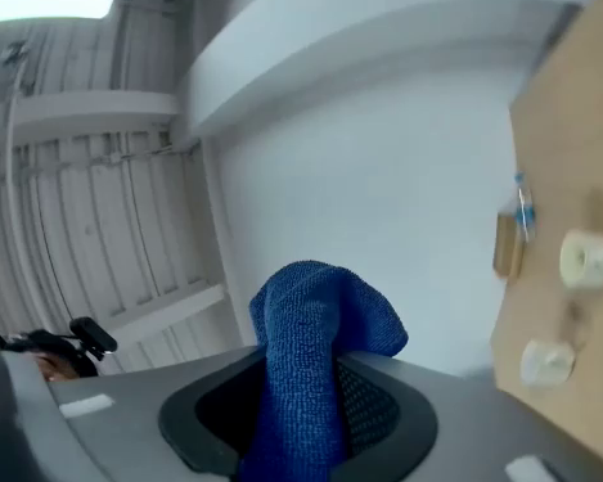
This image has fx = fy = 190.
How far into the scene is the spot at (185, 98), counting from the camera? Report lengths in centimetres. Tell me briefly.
It's about 119.8 centimetres away.
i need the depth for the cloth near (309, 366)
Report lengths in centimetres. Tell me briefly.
Depth: 7.2 centimetres.
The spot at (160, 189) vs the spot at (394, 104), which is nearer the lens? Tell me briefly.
the spot at (394, 104)
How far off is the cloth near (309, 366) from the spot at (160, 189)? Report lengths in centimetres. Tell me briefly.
The distance is about 196.9 centimetres.
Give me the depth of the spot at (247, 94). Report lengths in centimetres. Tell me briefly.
That's 93.3 centimetres.
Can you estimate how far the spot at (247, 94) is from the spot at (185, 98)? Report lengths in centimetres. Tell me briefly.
It comes to 70.9 centimetres.
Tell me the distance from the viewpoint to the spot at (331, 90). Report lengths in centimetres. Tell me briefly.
About 85.0 centimetres.
